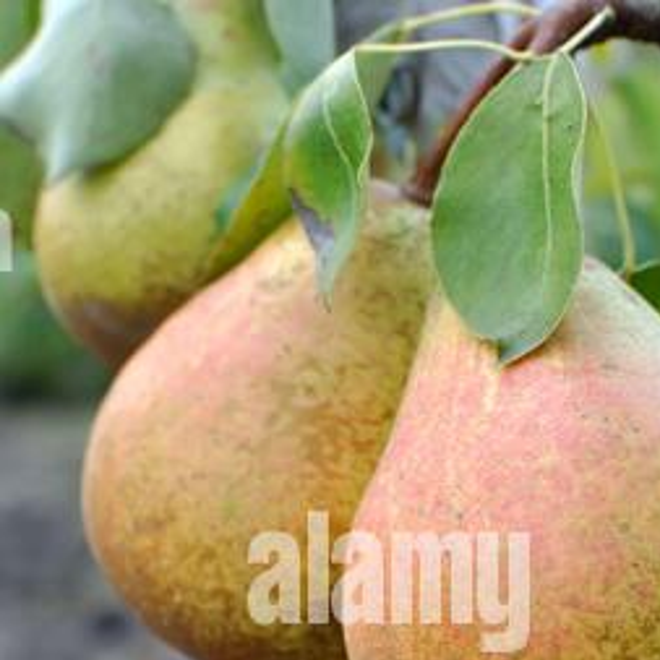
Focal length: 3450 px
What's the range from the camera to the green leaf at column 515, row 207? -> 23.7 inches
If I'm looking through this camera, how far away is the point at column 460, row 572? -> 23.0 inches
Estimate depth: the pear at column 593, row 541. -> 22.7 inches
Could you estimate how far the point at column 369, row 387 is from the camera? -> 26.2 inches
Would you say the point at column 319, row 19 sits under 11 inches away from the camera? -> no
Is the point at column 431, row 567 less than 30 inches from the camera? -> yes
